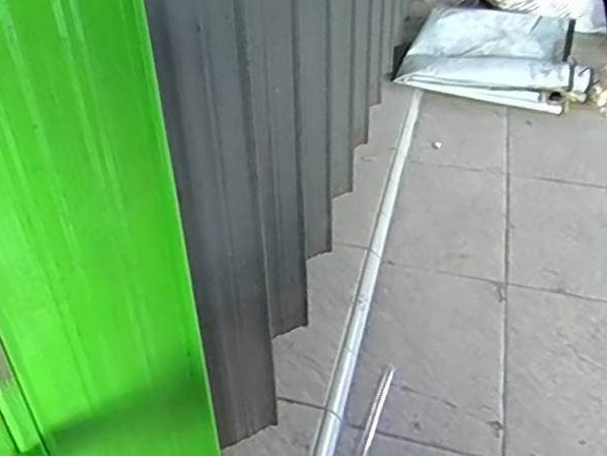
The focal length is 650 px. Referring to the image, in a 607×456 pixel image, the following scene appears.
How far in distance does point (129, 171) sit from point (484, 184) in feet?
2.97

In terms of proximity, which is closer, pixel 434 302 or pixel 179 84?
pixel 179 84

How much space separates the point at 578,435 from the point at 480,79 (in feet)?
2.56

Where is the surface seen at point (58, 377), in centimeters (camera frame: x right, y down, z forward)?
(-14.8, 8.9, 39.5)

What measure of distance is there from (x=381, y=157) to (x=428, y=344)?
0.39 metres

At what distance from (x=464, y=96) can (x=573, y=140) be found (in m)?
0.23

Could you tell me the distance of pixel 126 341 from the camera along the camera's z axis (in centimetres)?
40.8

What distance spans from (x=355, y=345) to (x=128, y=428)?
1.501 ft

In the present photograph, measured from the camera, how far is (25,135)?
30.5cm

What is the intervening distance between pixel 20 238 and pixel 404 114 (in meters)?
1.04

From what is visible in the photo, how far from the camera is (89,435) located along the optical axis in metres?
0.44

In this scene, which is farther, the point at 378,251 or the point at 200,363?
the point at 378,251

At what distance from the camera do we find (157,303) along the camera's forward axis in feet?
1.32

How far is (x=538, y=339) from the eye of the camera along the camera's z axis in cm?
88.7

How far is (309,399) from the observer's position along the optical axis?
0.79 metres

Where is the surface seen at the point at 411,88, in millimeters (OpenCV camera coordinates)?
(227, -298, 1379)

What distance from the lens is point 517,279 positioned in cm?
96.9

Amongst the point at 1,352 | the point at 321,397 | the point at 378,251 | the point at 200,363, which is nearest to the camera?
the point at 1,352

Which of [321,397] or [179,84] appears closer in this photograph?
[179,84]

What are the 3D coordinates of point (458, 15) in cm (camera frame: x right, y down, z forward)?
(34.1, -47.1, 143.4)

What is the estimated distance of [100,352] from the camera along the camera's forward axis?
0.40 meters

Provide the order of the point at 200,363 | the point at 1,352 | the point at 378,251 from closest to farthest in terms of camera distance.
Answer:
the point at 1,352, the point at 200,363, the point at 378,251

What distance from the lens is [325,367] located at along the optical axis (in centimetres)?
83.0
